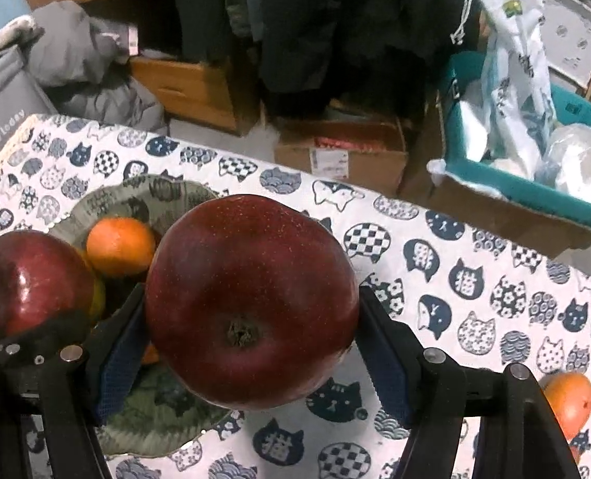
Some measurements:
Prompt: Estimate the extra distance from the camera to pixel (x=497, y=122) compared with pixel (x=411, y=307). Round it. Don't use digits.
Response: fourteen centimetres

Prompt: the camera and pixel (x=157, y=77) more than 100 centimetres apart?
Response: nope

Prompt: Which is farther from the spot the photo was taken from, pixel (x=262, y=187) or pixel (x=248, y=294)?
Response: pixel (x=262, y=187)

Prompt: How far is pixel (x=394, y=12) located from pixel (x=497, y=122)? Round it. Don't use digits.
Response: twenty-two centimetres

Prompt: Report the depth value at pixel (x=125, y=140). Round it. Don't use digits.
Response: thirty-three centimetres

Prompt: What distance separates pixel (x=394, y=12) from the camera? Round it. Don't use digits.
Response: thirty-eight centimetres

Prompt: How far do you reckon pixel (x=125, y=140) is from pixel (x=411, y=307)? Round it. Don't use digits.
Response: thirty-five centimetres

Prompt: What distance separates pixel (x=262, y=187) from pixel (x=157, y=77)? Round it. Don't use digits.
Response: sixty-five centimetres

